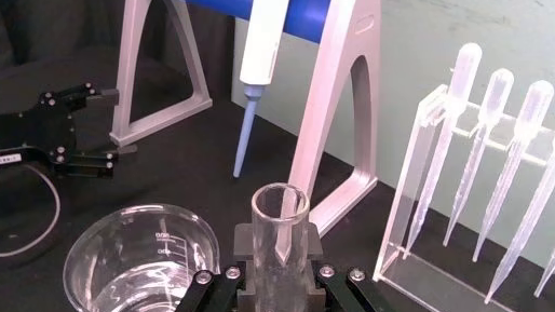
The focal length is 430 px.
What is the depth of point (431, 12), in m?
0.708
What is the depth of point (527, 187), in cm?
70.2
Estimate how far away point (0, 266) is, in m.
0.402
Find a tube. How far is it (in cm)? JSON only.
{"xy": [281, 241], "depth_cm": 12.9}
